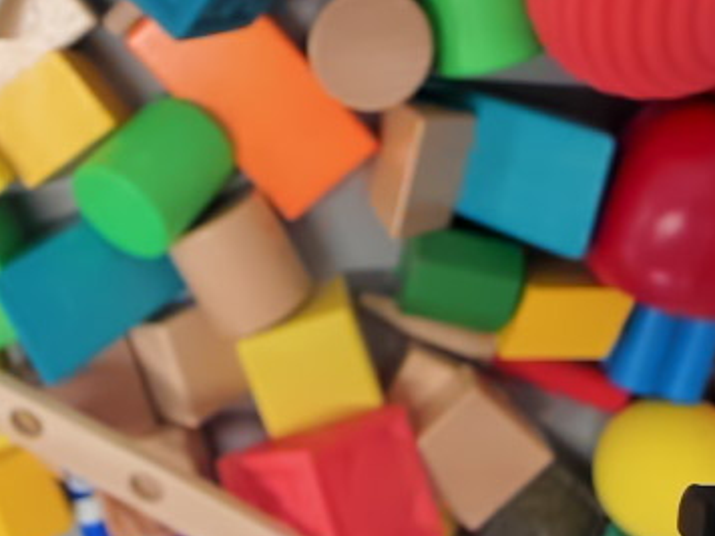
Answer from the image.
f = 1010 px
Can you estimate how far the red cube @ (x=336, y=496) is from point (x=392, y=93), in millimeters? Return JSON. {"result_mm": 143}
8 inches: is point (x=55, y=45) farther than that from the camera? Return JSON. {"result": true}
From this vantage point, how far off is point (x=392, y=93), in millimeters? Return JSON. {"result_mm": 348}
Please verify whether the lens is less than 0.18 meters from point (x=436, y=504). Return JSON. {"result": false}
